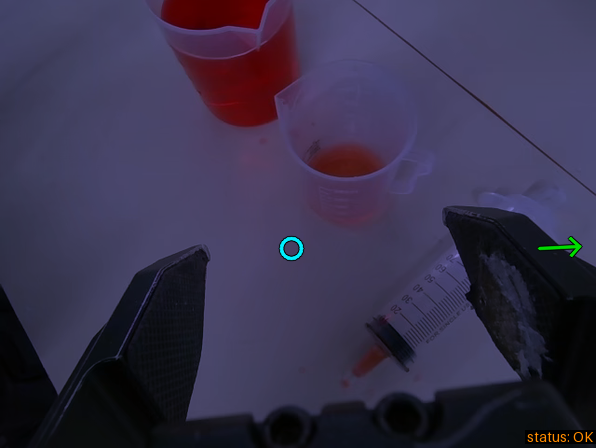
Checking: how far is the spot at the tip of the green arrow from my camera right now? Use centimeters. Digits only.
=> 23.8
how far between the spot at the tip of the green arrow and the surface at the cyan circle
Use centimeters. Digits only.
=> 19.1
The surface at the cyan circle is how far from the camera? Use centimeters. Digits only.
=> 26.3
